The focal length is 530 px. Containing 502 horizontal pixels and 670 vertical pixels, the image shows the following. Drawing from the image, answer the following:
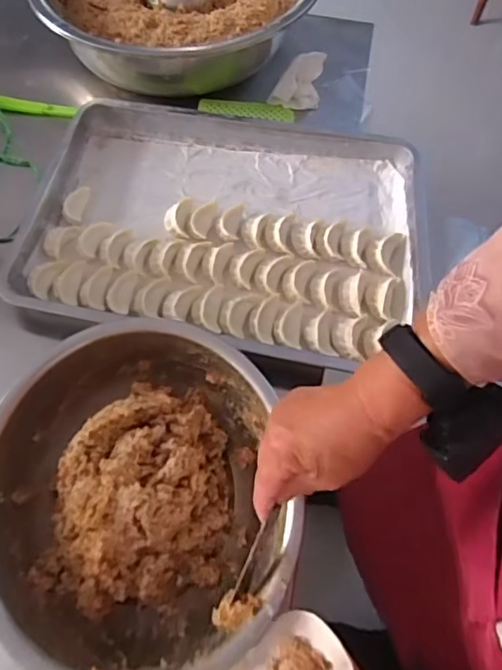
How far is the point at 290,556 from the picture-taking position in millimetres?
486

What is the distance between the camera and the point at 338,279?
67.0 centimetres

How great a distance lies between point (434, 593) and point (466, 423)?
0.808ft

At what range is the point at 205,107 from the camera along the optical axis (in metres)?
0.763

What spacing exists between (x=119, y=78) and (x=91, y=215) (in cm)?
29.8

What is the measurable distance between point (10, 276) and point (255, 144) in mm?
392

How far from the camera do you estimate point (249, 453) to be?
0.573 meters

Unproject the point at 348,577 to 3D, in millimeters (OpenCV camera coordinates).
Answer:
(170, 429, 1220)

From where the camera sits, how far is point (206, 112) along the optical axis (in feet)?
2.408

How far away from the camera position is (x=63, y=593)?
0.519 m

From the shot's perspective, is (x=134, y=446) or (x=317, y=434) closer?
(x=317, y=434)

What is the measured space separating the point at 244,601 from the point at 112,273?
1.134 ft

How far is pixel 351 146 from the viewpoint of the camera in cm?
74.9

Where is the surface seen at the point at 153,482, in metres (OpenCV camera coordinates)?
(-0.089, 0.118, 0.509)

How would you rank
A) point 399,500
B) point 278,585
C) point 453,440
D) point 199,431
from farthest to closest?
point 399,500, point 199,431, point 278,585, point 453,440

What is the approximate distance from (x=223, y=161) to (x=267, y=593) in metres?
0.520

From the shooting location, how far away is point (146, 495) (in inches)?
19.70

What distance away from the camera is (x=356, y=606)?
46.82 inches

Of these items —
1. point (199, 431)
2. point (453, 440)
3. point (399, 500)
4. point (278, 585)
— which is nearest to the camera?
point (453, 440)

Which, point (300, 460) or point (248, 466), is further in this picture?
point (248, 466)

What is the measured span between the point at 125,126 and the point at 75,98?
284 millimetres

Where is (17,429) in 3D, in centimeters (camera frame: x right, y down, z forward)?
(-22.7, 8.4, 52.8)

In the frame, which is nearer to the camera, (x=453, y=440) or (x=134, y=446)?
(x=453, y=440)
